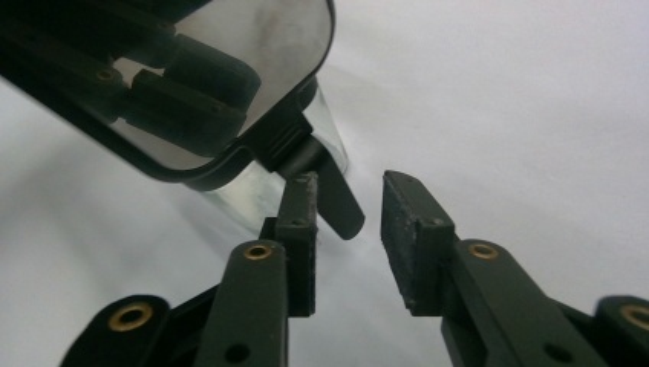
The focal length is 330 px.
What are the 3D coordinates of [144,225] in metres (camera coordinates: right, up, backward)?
(-0.123, -0.029, -0.228)

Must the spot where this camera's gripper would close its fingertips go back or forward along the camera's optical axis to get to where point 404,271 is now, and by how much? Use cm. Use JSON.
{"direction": "back", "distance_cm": 3.2}

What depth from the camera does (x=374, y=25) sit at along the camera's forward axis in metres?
0.25

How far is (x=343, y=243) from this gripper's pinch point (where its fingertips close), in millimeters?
70

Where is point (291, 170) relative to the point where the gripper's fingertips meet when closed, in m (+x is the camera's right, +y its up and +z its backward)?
(-0.020, 0.011, 0.000)

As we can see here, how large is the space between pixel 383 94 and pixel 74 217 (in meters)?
0.25

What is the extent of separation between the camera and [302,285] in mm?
74

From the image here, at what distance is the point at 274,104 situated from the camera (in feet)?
0.35

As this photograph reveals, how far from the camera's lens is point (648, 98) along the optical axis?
164 millimetres

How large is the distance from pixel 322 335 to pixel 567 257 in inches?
4.49

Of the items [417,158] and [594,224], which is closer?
[594,224]

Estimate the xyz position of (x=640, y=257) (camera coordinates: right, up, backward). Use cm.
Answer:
(12.9, -3.0, -13.4)

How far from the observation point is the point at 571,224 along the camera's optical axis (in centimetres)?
14.8

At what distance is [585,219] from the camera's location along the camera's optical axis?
0.15m

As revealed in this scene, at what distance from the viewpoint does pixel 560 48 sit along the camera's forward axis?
19.3 cm

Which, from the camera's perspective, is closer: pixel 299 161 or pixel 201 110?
pixel 201 110

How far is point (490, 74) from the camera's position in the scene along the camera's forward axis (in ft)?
0.66

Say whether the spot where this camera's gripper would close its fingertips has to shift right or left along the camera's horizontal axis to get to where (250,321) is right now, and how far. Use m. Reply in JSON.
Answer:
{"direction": "left", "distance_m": 0.021}

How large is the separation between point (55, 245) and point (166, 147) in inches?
8.91

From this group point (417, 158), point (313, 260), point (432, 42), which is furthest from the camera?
point (432, 42)

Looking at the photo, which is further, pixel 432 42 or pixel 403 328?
pixel 432 42

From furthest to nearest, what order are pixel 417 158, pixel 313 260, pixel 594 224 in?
1. pixel 417 158
2. pixel 594 224
3. pixel 313 260

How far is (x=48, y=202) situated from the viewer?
0.893 feet

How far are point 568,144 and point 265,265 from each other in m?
0.17

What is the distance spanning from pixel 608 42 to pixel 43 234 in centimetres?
40.1

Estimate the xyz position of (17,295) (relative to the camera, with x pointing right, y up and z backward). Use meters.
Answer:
(-0.216, -0.080, -0.233)

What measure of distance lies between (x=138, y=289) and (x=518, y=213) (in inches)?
8.57
